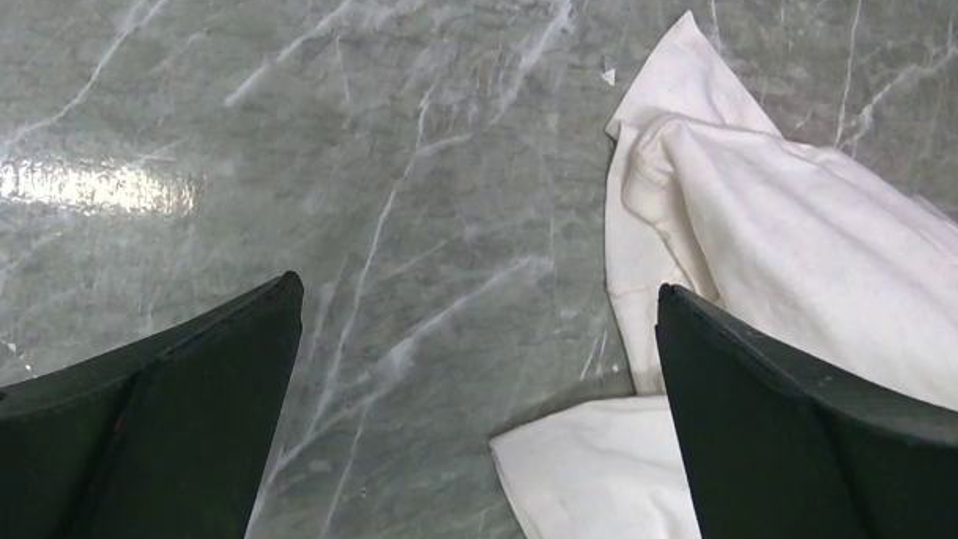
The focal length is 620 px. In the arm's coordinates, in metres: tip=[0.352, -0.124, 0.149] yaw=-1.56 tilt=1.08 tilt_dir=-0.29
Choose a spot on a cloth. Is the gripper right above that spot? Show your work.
Cloth: at (772, 226)
Spot straight below the gripper: (341, 292)
Gap right in the picture ≈ 0.195 m
Gap up in the picture ≈ 0.035 m
Picture right, in the arm's axes = (cos(yaw), sin(yaw)) = (cos(-1.56), sin(-1.56)) = (0.011, -1.000)
Picture up, in the arm's axes = (-sin(yaw), cos(yaw)) = (1.000, 0.011)
Move = gap right × picture right + gap up × picture up = 0.195 × (0.011, -1.000) + 0.035 × (1.000, 0.011) = (0.037, -0.195) m
Target = tip + move = (0.352, -0.124) + (0.037, -0.195) = (0.389, -0.319) m
Length of the move = √(0.037² + (-0.195)²) = 0.198 m
Lined up (within 0.02 m)? 0.198 ≥ 0.02, so no
